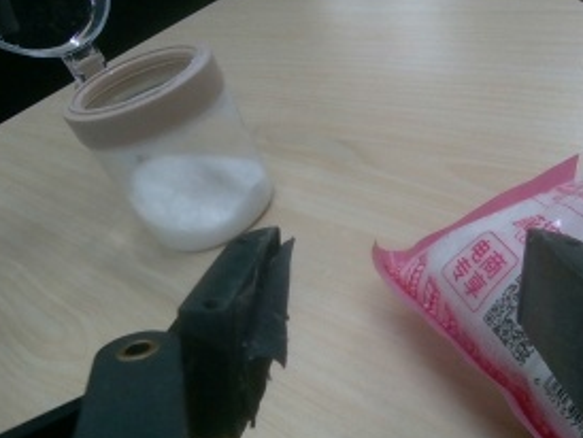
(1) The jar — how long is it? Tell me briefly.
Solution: Around 11.2 cm, longest side.
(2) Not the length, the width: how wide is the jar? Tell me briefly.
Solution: Approximately 7.3 cm.
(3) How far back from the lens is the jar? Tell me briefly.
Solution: 20.9 cm.
